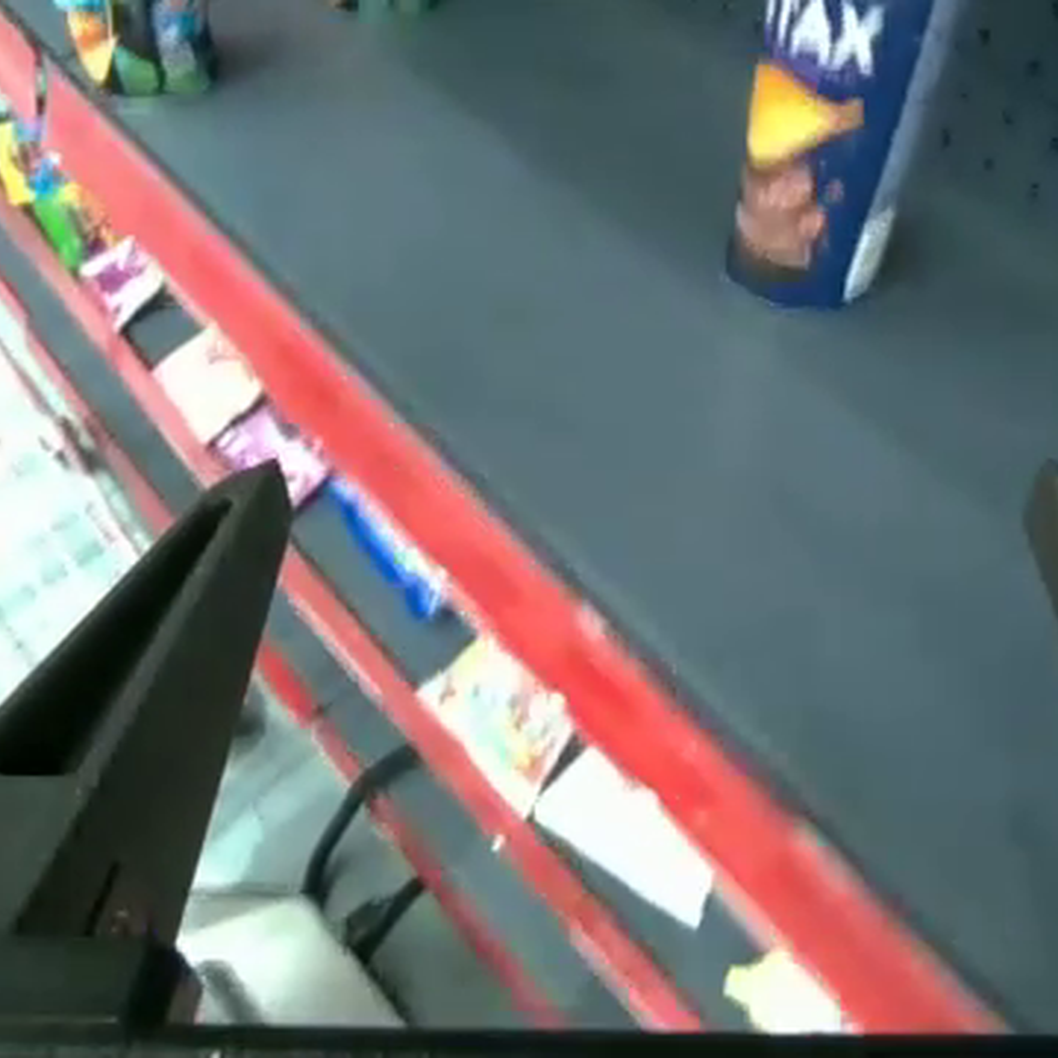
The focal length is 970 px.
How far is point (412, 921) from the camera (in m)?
1.139
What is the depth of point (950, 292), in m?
0.418
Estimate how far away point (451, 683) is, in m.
0.753
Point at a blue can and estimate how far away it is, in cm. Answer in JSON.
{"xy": [833, 148], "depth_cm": 33.2}
